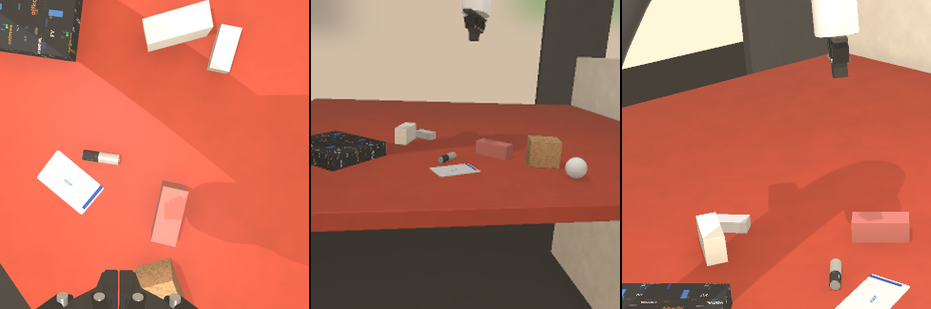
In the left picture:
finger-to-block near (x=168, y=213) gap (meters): 0.22
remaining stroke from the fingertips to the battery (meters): 0.23
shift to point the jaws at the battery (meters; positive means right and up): (-0.02, 0.03)
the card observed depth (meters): 0.38
